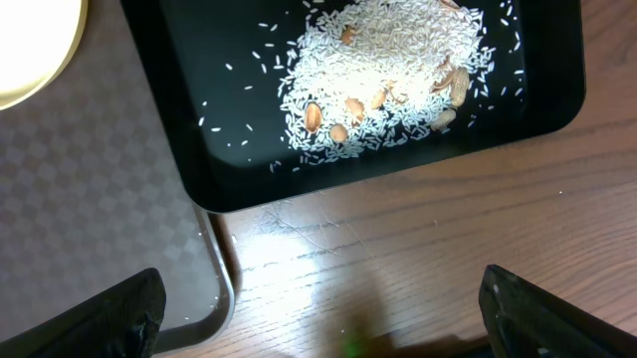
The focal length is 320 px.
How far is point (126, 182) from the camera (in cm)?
25.1
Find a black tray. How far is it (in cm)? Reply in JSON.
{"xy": [189, 89], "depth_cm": 23.7}
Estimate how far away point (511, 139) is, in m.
0.229
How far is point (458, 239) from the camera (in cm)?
27.3
